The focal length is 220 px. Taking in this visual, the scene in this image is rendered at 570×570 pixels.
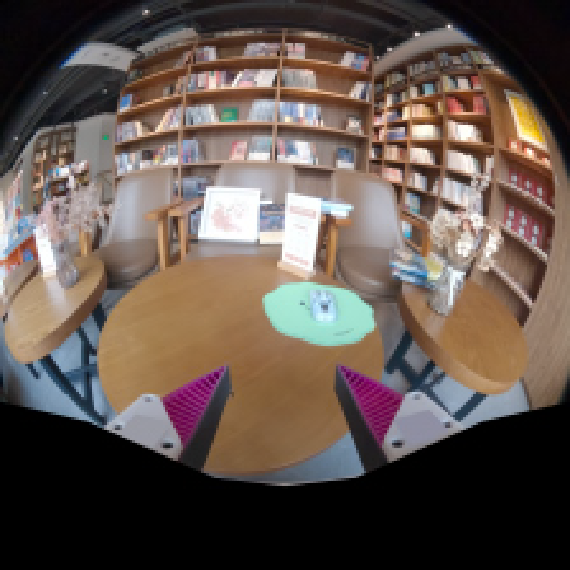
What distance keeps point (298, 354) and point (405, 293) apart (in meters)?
0.403

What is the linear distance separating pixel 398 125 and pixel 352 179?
2812mm

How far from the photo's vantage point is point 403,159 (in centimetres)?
269.0

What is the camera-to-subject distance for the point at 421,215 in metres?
2.725

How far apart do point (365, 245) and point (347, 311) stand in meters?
0.827

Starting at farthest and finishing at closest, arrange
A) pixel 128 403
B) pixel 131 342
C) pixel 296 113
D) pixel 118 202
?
pixel 296 113 → pixel 118 202 → pixel 131 342 → pixel 128 403

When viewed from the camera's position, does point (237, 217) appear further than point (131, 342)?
Yes

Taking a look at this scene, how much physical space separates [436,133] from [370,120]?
42.60 inches

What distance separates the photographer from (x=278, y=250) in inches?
39.82

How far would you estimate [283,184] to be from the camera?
1.117 metres

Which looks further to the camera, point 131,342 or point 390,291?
point 390,291

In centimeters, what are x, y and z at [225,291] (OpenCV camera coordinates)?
(-14.6, 1.8, 52.7)

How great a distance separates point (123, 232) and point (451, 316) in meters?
1.616

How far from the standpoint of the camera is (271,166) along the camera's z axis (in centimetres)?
110.7

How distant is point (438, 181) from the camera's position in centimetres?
189.2

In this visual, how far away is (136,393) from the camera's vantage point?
0.256 metres

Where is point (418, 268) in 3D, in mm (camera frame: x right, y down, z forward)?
(440, -52, 640)

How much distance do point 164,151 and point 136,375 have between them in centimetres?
218.4

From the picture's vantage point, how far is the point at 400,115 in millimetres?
2366

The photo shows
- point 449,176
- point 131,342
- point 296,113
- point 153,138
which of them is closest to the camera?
point 131,342

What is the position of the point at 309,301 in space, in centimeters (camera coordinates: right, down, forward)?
(5.6, 4.1, 51.8)

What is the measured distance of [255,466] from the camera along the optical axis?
0.660 feet
